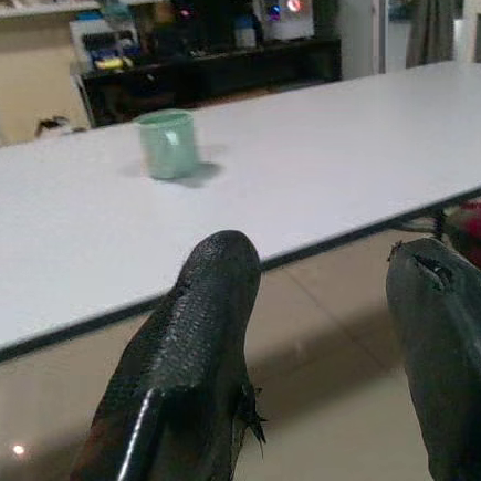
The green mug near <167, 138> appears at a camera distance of 585 mm.
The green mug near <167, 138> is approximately 73 mm in width.
